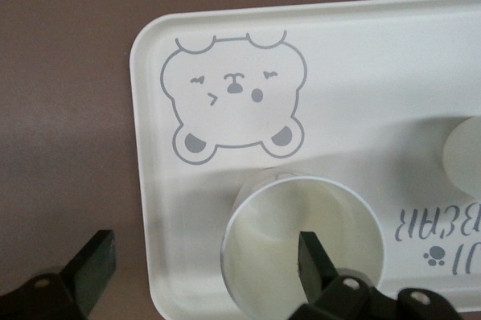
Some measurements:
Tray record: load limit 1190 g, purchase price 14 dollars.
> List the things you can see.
There is a white tray, an open pale cup-like container, part of a white round object, a brown surface and two black gripper fingers.
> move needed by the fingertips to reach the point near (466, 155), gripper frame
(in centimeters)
right 16.3 centimeters, up 4.3 centimeters, forward 3.6 centimeters
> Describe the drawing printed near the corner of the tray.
It is a grey outline of a cartoon bear's face, which appears upside down.
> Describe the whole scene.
A white tray with grey printed artwork lies on a brown surface, seen from above. An open, pale round container stands on it, and part of another white round object shows at the right edge. Two dark gripper fingers reach in from the bottom of the view.
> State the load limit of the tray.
The tray's load limit is 1190 g.
